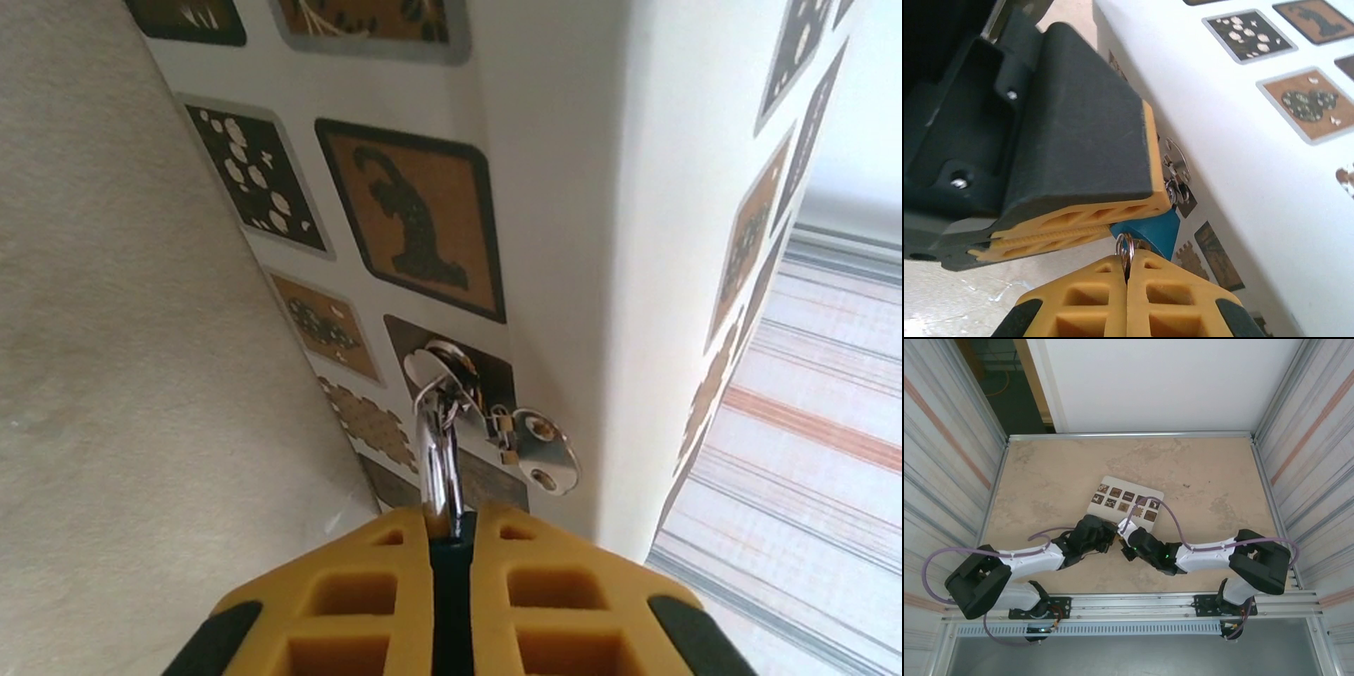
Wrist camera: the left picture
[request] Taking depth into account, what's the distance between the surface at [222, 29] and the key at [543, 451]?
a) 81 mm b) 168 mm
[reply] a) 81 mm
[request] Does the surface at [248, 32] appear closer to the camera than the key at [543, 451] in this picture?
a) Yes b) No
[reply] a) Yes
[request] Is the surface at [661, 561] or is the surface at [66, 40] the farther one from the camera?
a) the surface at [66, 40] b) the surface at [661, 561]
[reply] b) the surface at [661, 561]
[request] Is distance camera to the surface at [478, 170] smaller than 40 mm?
a) No b) Yes
[reply] a) No
[request] Now find how far the surface at [589, 275] is from the surface at [66, 40].
a) 84 mm b) 122 mm
[reply] a) 84 mm
[request] What's the depth of the surface at [364, 232] in this frame?
a) 50 mm b) 145 mm c) 29 mm d) 85 mm
[reply] d) 85 mm
[request] Distance of the surface at [364, 232] relative to the surface at [478, 170]?
a) 14 mm b) 58 mm c) 28 mm d) 7 mm
[reply] c) 28 mm
